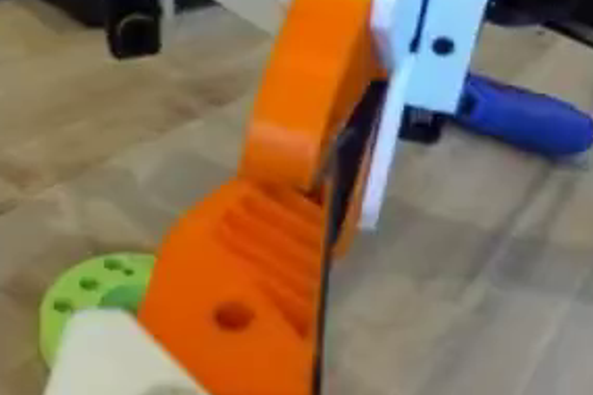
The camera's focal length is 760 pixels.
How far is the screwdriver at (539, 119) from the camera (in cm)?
60.3
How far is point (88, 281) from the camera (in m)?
0.371
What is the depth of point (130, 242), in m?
0.427
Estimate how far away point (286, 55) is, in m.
0.169
